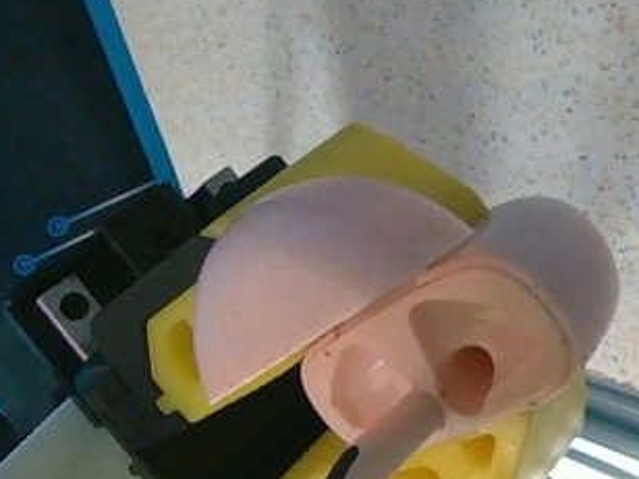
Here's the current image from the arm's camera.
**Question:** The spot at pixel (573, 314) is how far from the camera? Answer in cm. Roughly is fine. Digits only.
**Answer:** 9

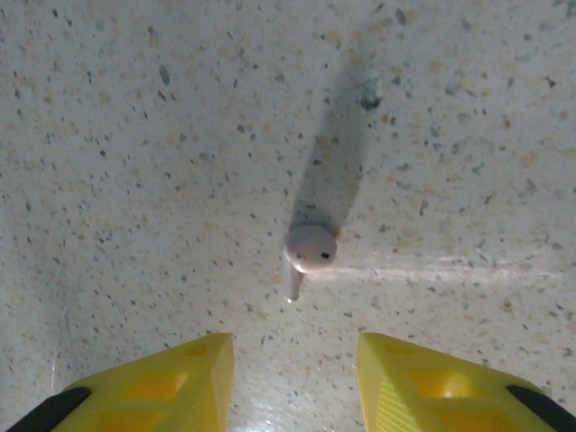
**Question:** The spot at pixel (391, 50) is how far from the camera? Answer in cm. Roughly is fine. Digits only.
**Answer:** 9

